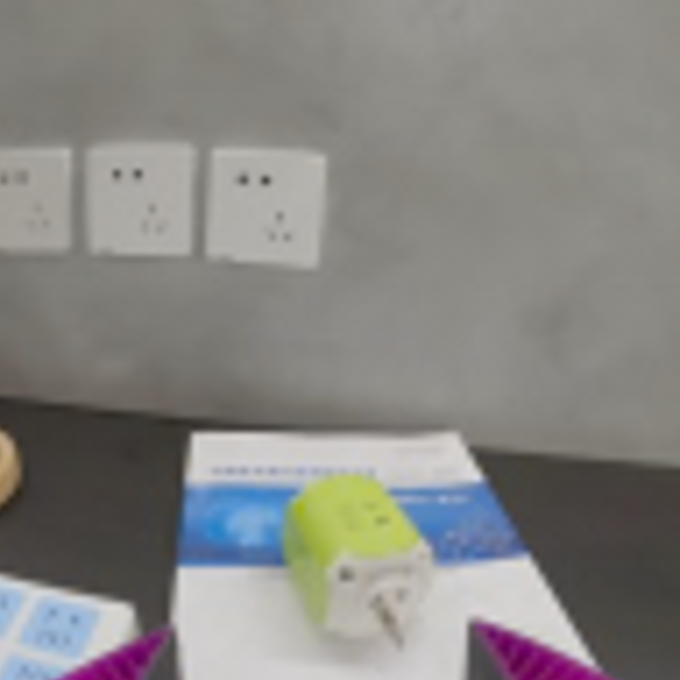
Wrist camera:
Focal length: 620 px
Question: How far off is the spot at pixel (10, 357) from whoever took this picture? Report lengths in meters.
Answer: 0.51 m

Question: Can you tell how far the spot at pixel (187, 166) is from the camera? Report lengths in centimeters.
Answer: 45 cm

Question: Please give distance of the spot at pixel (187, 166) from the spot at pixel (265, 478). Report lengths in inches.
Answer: 9 in

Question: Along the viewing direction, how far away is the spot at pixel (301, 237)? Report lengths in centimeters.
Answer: 47 cm

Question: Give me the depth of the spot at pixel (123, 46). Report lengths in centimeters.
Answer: 42 cm

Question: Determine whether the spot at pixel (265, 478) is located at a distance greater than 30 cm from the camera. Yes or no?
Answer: yes

